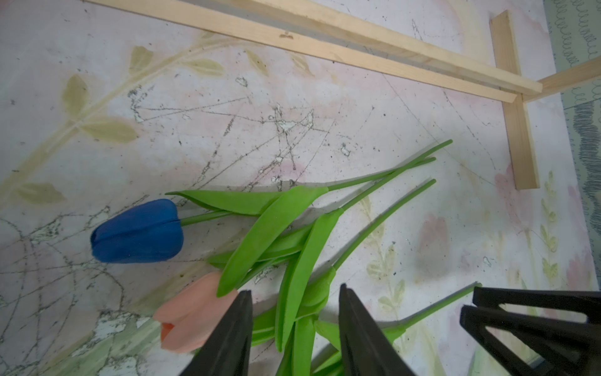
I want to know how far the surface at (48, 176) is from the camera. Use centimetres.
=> 12.4 centimeters
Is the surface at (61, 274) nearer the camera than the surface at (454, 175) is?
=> Yes
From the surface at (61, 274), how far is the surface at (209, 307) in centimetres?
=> 8.9 centimeters
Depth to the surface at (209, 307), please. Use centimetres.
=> 11.6 centimeters
